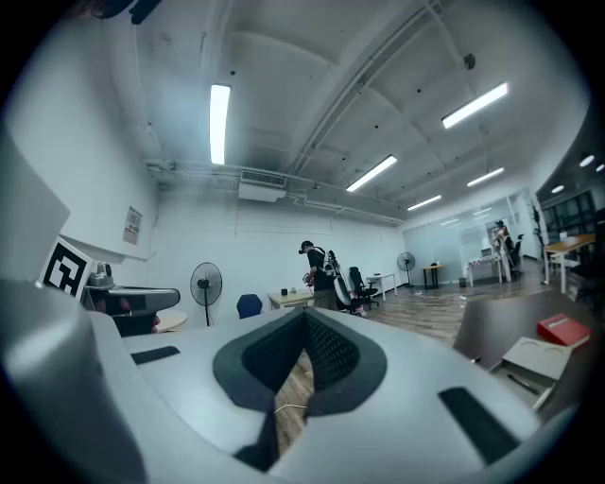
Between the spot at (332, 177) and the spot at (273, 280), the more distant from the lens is the spot at (332, 177).
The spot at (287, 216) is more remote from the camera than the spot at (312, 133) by 1.34 m.
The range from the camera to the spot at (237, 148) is 2.21 m.
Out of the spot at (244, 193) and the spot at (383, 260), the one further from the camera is the spot at (383, 260).
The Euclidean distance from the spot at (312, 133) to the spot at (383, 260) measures 4.27 m.
